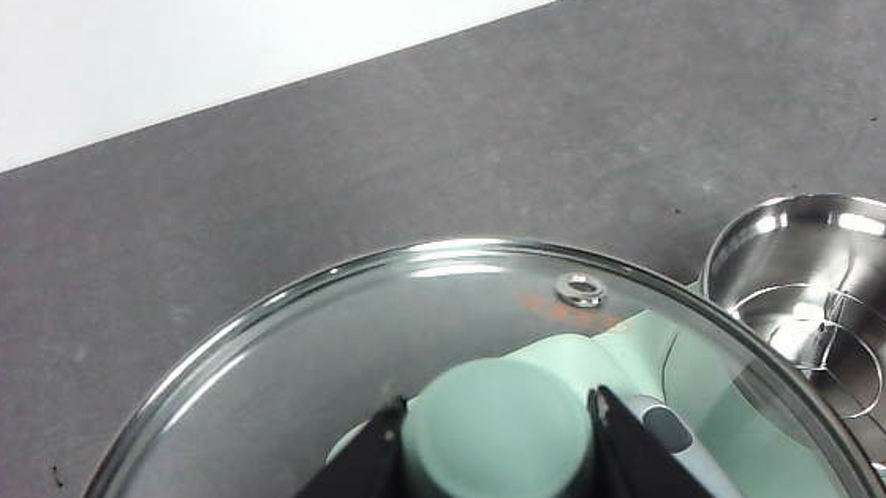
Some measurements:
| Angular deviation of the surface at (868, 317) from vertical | 40 degrees |
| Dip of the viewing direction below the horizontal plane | 52 degrees |
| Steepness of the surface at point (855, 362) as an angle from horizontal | 29 degrees |
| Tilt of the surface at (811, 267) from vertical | 31 degrees |
